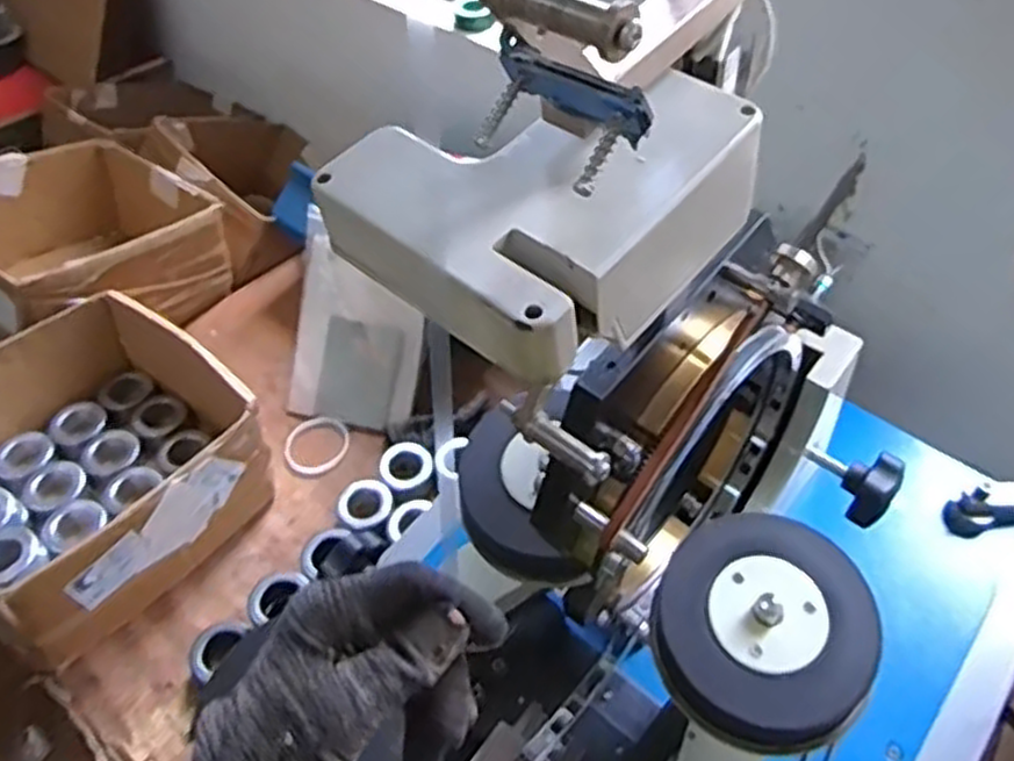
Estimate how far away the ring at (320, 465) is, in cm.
114.9
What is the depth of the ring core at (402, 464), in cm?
110.8
